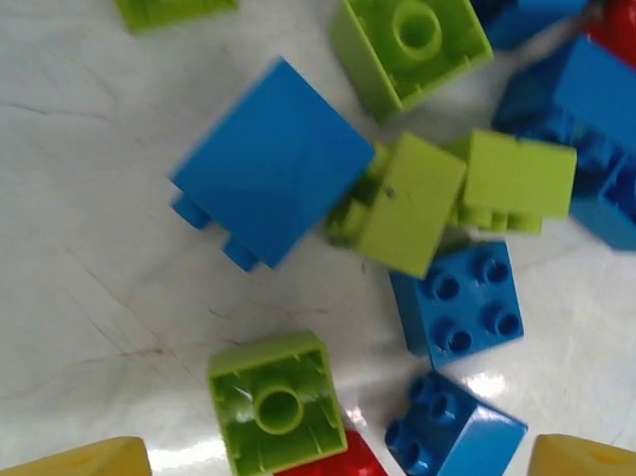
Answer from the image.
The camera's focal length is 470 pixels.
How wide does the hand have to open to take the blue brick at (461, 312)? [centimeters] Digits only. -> 3.5
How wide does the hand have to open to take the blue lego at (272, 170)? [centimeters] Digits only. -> 3.8
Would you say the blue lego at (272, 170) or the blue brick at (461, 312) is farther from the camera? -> blue brick
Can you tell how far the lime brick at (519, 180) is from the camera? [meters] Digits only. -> 0.123
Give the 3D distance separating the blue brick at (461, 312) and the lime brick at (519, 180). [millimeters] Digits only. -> 40
